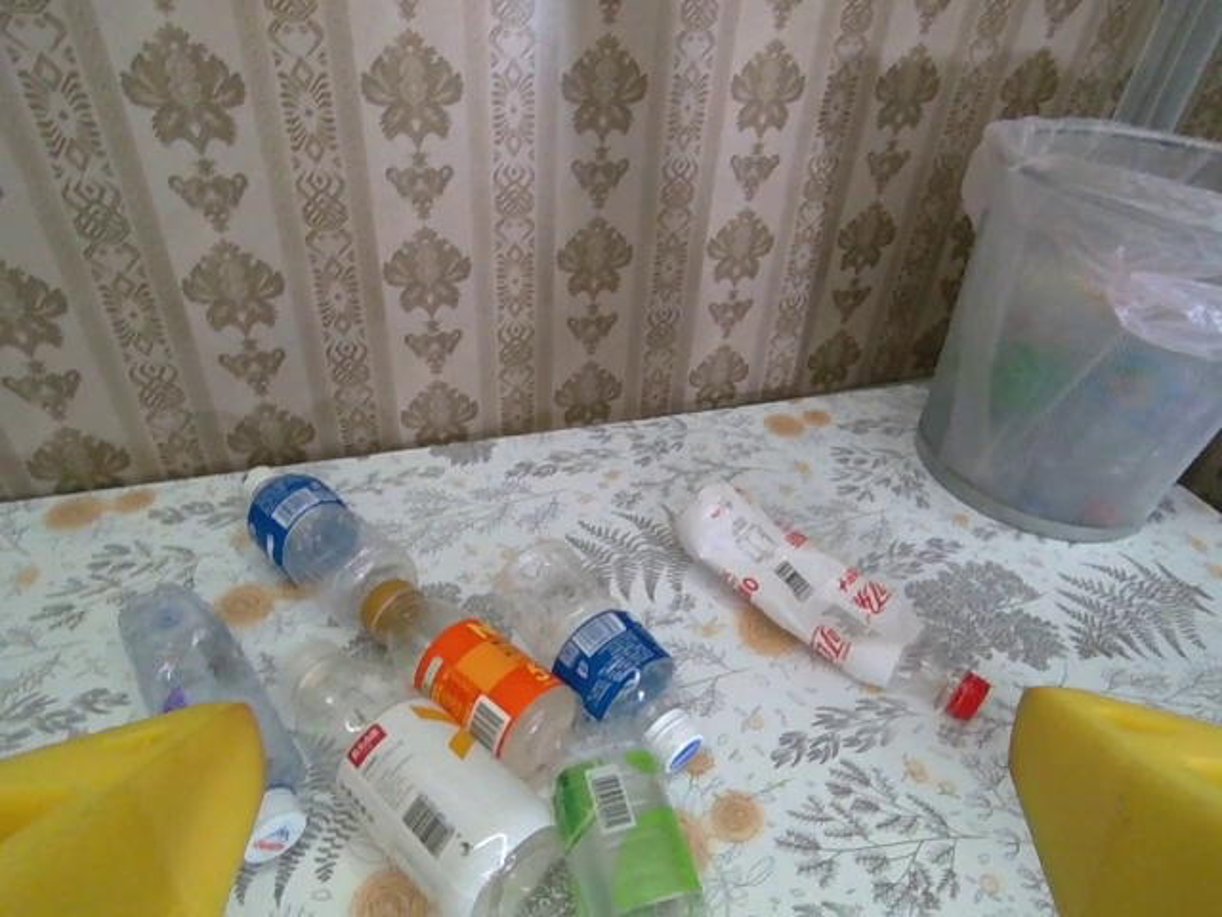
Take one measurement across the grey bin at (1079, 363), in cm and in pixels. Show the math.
Actual size ≈ 36.4 cm
Edges: (1048, 535), (1129, 125)
Size in pixels = √((1129 − 1048)² + (535 − 125)²) = 418 px
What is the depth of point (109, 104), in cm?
45.5
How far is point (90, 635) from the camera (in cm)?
48.2
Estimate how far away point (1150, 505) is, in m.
0.621
